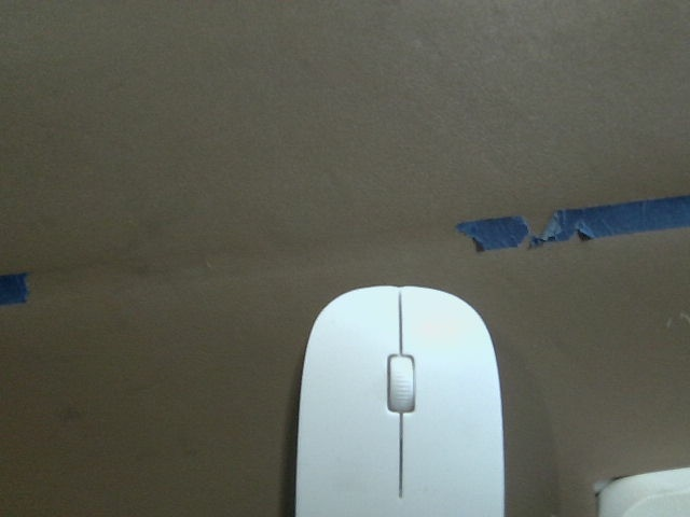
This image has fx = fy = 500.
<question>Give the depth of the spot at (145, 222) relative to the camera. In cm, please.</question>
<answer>16.5 centimetres</answer>
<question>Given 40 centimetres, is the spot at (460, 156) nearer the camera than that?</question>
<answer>Yes</answer>
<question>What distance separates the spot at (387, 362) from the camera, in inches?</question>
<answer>5.6 inches</answer>
